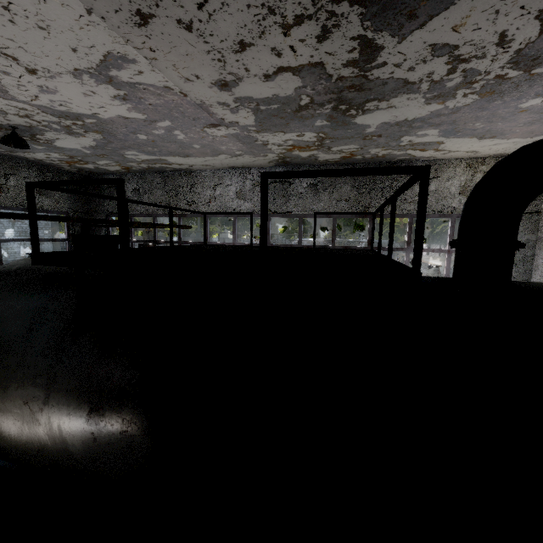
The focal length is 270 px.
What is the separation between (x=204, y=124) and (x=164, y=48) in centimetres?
272

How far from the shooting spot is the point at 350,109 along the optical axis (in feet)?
18.8

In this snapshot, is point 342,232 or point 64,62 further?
point 342,232

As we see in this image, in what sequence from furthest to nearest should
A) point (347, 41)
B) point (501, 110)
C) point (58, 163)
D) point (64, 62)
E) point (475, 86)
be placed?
point (58, 163) → point (501, 110) → point (475, 86) → point (64, 62) → point (347, 41)

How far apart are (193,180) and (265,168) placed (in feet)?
10.7

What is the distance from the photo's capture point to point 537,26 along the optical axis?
3404 millimetres

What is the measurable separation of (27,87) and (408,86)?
704 centimetres

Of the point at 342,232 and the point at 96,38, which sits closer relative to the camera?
the point at 96,38

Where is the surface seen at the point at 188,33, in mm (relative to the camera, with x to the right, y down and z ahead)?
(-1112, -3200, 3650)

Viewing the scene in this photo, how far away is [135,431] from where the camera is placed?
285cm

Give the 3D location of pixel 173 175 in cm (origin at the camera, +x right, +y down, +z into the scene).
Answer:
(-425, -418, 1177)

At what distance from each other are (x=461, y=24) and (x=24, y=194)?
14.0 m

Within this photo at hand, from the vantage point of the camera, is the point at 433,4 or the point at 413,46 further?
the point at 413,46

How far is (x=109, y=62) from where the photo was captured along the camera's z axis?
14.1ft

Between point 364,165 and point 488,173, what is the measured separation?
7.06 metres

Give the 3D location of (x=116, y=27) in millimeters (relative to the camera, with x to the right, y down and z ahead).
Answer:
(-2037, -3209, 3572)

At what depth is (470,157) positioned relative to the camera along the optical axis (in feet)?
29.0

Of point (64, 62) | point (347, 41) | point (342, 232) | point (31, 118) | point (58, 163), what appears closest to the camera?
point (347, 41)

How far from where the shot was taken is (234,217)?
445 inches

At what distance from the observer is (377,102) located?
539 centimetres

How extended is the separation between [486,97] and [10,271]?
9.01 meters

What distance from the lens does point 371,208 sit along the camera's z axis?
387 inches

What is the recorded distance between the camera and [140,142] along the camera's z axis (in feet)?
26.7
